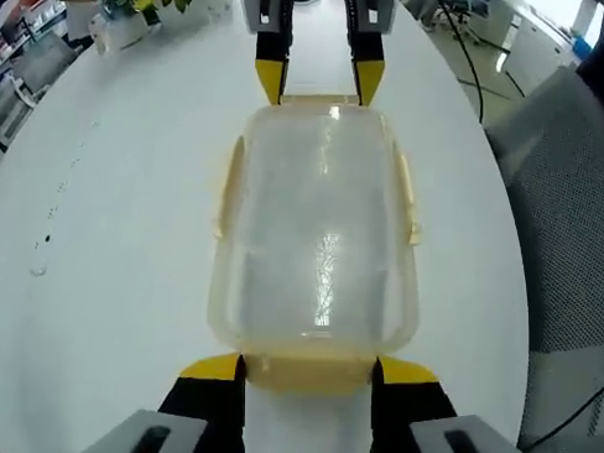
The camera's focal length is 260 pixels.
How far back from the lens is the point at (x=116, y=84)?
37.7 cm
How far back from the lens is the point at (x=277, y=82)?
17.4 cm
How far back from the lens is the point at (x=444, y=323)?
18.7 cm
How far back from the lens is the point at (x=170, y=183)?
25.5 cm
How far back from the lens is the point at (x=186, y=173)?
25.9 cm
